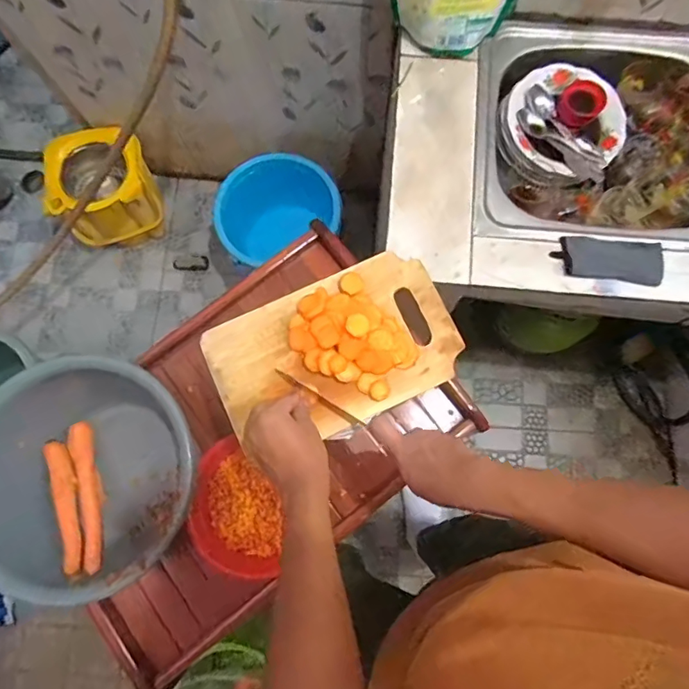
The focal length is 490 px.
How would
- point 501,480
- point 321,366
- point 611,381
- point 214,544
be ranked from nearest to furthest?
point 501,480 → point 321,366 → point 214,544 → point 611,381

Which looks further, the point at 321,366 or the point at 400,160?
the point at 400,160

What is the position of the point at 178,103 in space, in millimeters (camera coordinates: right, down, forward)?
(-405, -588, 1202)

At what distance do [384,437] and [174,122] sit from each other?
1125mm

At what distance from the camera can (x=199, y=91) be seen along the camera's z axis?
112.9 cm

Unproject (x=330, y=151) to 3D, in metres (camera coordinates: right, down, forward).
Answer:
(-0.039, -0.544, 1.384)

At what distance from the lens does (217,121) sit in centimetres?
126.7

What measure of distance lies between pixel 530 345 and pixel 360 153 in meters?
0.73

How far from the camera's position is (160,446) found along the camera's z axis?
31.46 inches

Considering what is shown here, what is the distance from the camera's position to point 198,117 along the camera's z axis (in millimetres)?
1263

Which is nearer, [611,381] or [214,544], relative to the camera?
[214,544]

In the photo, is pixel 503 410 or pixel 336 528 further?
pixel 503 410

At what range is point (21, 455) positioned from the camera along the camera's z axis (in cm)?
68.3

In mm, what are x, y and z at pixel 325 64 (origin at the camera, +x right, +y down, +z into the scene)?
(-38, -563, 991)

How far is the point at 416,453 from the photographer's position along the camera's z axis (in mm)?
499

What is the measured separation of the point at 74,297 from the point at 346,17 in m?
1.09

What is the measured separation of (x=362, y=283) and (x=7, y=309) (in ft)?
4.07

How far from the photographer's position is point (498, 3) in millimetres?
759

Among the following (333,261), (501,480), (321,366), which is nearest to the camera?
(501,480)

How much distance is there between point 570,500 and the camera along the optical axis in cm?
38.8

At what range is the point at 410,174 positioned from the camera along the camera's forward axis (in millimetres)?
776

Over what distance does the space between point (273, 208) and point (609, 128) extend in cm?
72.6

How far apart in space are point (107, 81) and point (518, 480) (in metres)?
1.20
